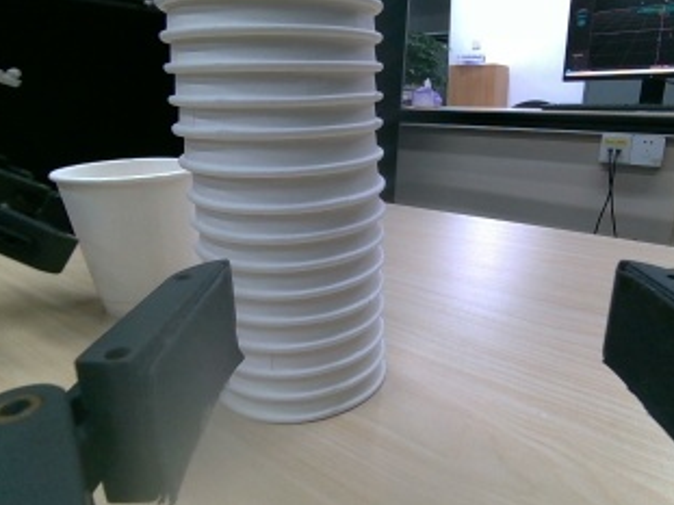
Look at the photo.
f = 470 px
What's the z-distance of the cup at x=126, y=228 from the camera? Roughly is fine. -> Depth: 27cm.
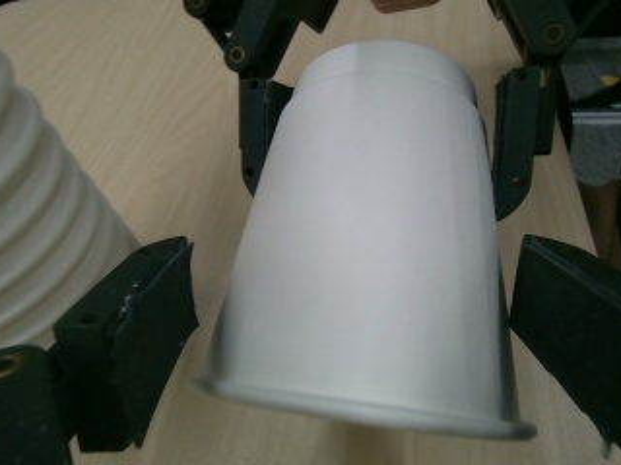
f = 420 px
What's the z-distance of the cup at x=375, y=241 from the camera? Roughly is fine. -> Depth: 7cm.
